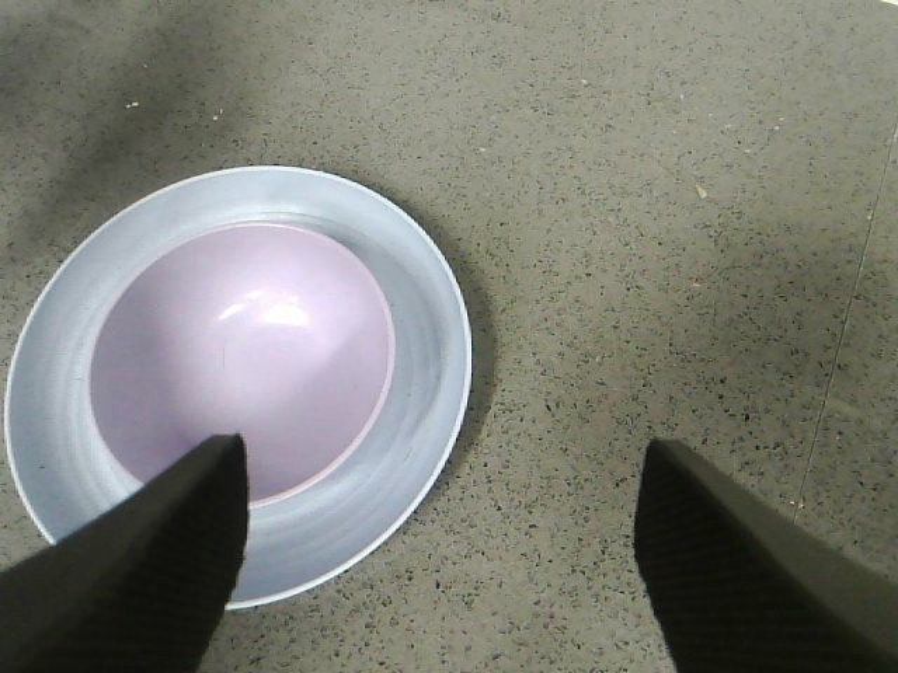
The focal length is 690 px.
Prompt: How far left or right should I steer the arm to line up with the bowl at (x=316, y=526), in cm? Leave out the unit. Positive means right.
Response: -6.0

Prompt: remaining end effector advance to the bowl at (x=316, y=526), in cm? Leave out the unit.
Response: 15.7

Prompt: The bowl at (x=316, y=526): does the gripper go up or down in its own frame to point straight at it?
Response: down

